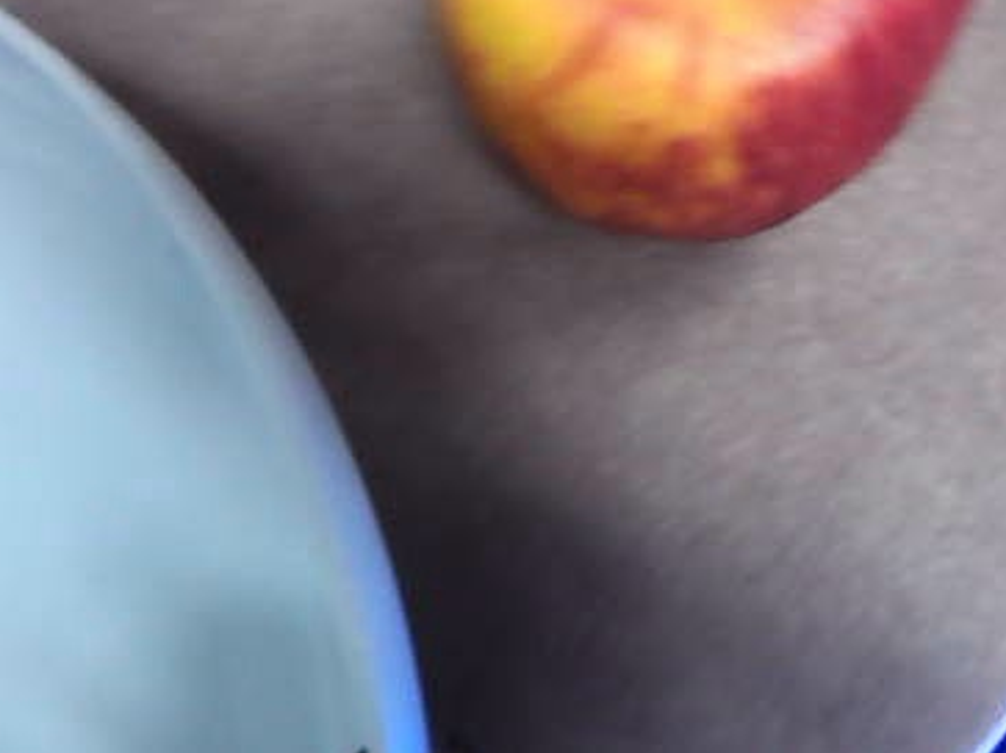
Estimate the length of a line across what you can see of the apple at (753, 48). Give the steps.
Physical span ≈ 6.0 cm
Opposite edges: (450, 48), (943, 48)
Span in pixels = 943 − 450 = 493 px
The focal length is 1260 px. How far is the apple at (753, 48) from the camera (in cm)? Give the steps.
Depth = focal length × physical span / span in pixels = 1260 × 6.0 / 493 = 15.3 cm
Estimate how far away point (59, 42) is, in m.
0.242
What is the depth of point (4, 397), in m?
0.175
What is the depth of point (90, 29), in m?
0.240
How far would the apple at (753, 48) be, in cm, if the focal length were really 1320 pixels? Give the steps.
Depth = focal length × physical span / span in pixels = 1320 × 6.0 / 493 = 16.1 cm
